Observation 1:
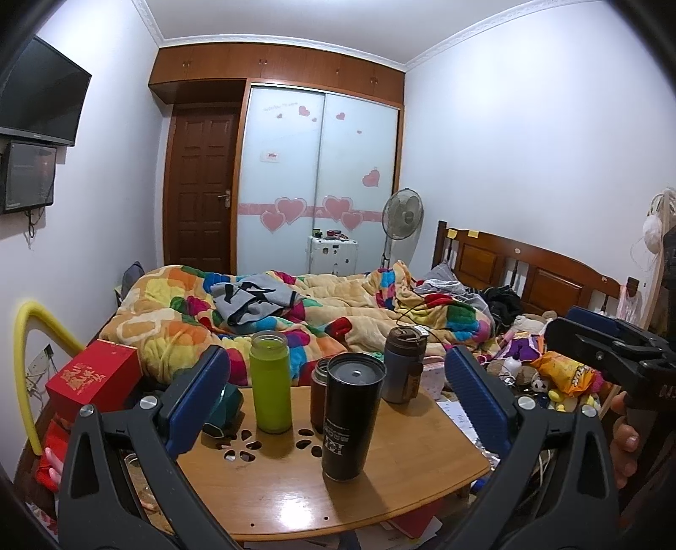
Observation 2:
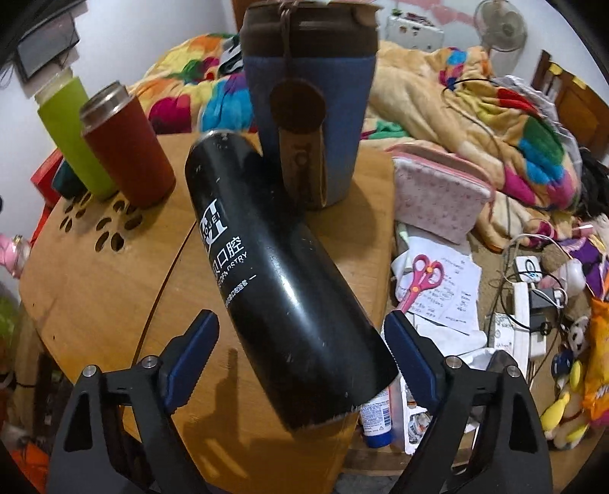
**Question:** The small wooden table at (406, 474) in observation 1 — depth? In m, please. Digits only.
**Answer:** 0.30

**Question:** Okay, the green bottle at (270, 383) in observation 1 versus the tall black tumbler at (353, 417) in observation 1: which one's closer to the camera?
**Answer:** tall black tumbler

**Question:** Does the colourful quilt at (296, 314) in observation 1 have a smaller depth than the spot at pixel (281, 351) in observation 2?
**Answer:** No.

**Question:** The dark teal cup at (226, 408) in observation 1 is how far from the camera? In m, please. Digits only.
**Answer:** 0.36

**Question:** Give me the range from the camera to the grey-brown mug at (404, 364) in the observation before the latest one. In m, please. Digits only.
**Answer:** 0.46

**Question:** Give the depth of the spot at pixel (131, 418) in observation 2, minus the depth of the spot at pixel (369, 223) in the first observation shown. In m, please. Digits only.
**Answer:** -2.39

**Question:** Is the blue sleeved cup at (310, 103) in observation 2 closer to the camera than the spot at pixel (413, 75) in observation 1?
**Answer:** Yes.

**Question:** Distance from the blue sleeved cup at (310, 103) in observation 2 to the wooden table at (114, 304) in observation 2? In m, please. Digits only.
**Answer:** 0.21

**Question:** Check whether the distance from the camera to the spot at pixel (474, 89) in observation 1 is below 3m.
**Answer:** Yes.

